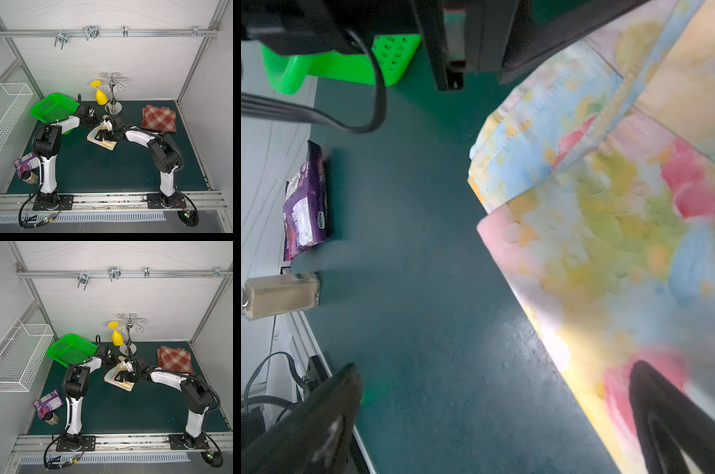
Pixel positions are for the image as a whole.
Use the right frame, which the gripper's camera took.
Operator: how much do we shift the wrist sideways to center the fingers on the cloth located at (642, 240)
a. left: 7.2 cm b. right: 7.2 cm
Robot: b
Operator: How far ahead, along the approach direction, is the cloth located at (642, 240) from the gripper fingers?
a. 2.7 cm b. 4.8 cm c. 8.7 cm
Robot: b
